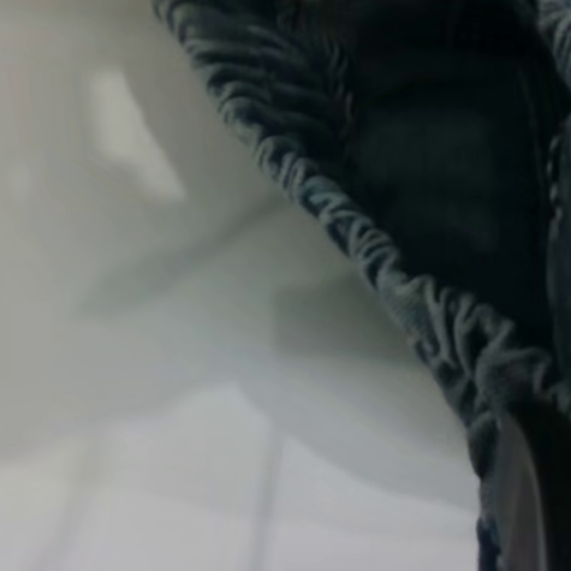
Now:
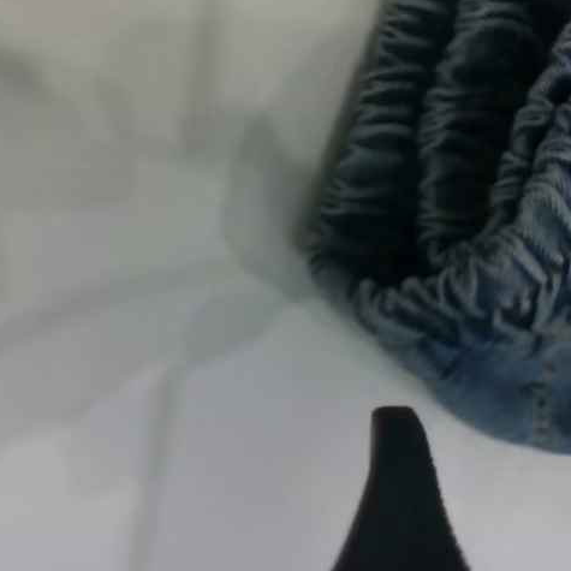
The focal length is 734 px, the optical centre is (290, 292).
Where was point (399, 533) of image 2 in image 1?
on the gripper
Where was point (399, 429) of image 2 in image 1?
on the gripper
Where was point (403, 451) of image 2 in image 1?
on the gripper
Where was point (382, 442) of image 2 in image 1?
on the gripper
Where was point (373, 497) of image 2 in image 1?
on the gripper
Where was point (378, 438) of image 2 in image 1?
on the gripper
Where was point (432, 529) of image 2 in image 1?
on the gripper
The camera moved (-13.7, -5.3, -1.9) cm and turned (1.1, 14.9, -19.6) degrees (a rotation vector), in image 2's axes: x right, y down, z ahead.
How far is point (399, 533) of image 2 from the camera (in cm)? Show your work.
Same point in image 1: it moves with the camera, so can't triangulate
Estimated depth ≈ 8.9 cm
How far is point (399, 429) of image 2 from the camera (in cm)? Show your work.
Same point in image 1: it moves with the camera, so can't triangulate
Estimated depth ≈ 11.8 cm
